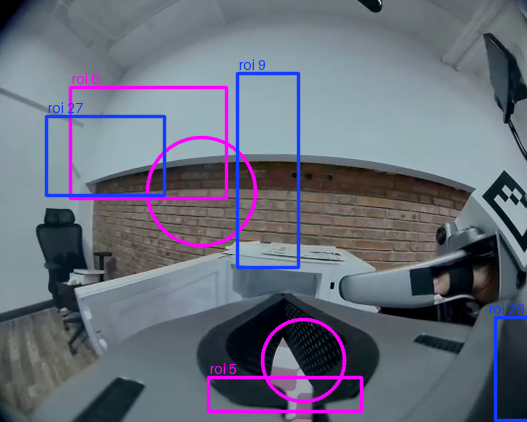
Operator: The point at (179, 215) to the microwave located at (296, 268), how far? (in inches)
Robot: approximately 34 inches
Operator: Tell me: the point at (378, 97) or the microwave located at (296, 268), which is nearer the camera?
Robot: the microwave located at (296, 268)
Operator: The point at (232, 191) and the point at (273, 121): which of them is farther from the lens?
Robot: the point at (232, 191)
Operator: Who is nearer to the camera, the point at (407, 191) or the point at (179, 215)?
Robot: the point at (407, 191)
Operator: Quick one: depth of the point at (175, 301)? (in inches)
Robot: approximately 10 inches
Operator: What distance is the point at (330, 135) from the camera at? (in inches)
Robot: approximately 24 inches
